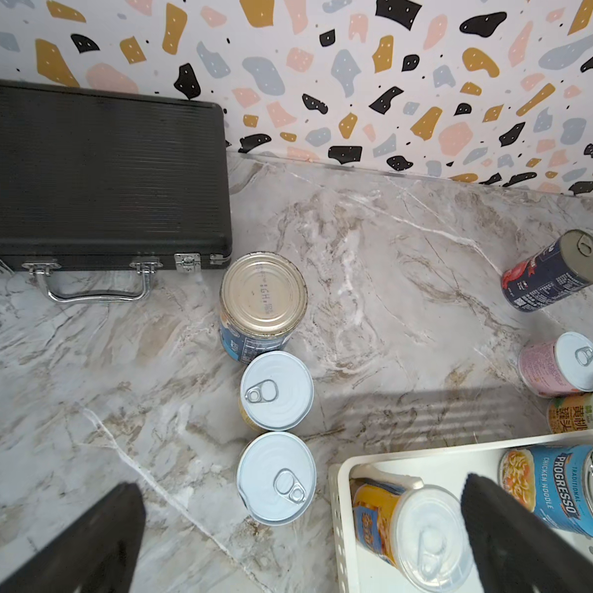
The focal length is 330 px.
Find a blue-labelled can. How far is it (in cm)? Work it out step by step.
Pixel: (584, 487)
Edge pixels: (568, 530), (590, 445)
Size in pixels = √((590 − 568)² + (530 − 445)²) = 88 px
Real size ≈ 8.5 cm
Depth = focal length × real size ÷ size in pixels = 330 × 8.5 ÷ 88 = 31.9 cm
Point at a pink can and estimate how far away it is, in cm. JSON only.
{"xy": [561, 367], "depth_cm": 42.7}
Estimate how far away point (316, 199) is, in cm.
50.4
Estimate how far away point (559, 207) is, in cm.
62.7
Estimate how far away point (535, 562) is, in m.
0.067
